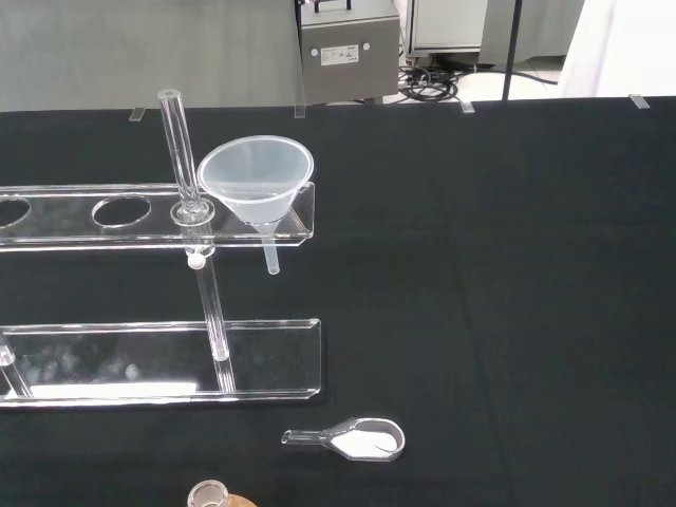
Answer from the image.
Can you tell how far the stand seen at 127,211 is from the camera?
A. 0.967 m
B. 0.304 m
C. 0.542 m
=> C
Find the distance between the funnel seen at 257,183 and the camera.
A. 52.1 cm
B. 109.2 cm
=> A
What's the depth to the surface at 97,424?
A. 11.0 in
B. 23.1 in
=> B
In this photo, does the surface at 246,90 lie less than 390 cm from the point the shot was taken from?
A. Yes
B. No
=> A
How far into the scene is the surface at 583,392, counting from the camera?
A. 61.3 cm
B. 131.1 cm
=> A
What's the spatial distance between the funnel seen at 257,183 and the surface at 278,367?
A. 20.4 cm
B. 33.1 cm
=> A
